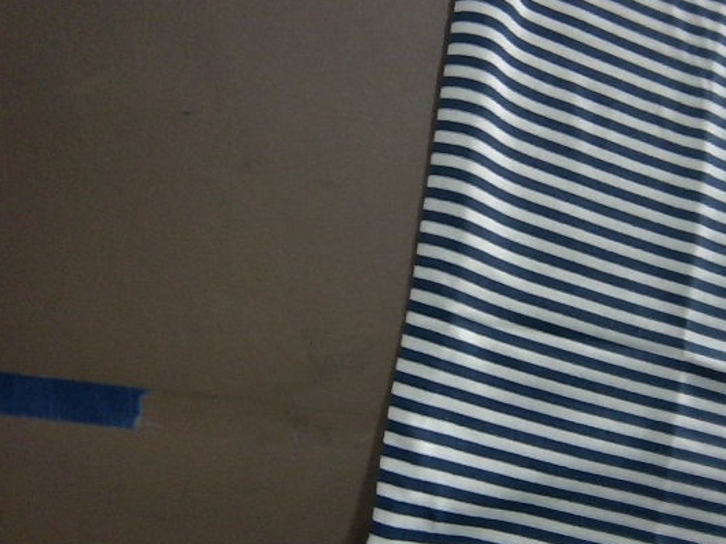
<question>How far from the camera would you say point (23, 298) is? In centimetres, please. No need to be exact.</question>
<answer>16 cm.</answer>
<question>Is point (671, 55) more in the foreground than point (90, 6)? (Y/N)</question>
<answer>N.</answer>
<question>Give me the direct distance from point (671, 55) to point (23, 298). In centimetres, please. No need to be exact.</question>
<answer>20 cm.</answer>
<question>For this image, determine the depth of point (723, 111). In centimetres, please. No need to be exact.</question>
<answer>20 cm.</answer>
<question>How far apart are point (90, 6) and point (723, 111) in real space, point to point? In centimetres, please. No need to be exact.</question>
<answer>19 cm.</answer>
